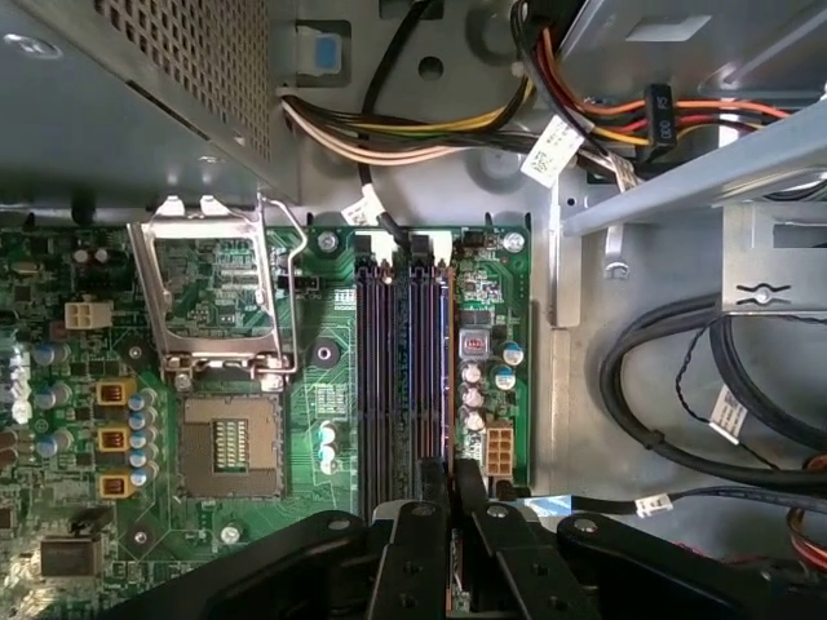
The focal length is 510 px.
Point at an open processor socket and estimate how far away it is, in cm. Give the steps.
Location: (234, 446)
Edge pixels: (180, 447), (282, 447)
Size in pixels = 282 - 180 = 102 px
Real size ≈ 4.0 cm
Depth = focal length × real size / size in pixels = 510 × 4.0 / 102 = 20.0 cm
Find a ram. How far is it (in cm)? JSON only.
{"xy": [449, 375], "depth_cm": 19.0}
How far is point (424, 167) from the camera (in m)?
0.207
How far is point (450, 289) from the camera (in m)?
0.187
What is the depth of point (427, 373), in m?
0.195
